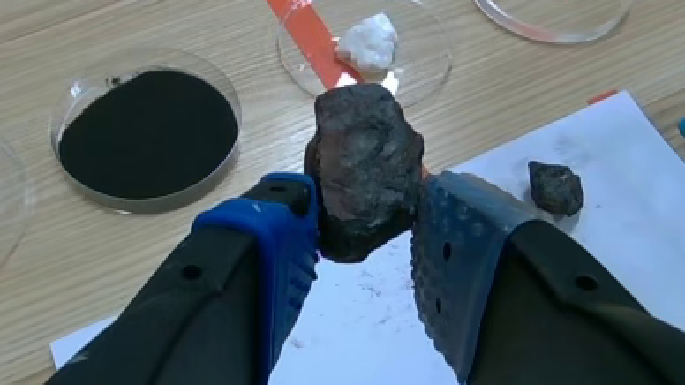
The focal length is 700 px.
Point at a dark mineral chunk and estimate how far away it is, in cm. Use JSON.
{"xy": [362, 150], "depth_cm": 14.3}
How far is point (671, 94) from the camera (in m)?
0.346
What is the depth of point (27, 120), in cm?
32.5
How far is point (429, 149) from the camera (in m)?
0.324
